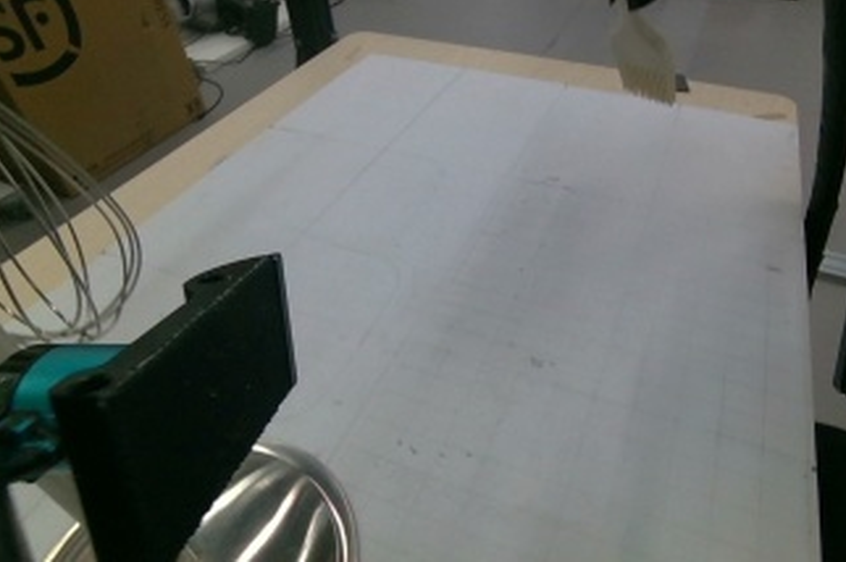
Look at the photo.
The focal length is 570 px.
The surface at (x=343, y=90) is 0.0 cm above the tabletop.
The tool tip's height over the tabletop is 21.0 cm.
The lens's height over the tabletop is 29.1 cm.
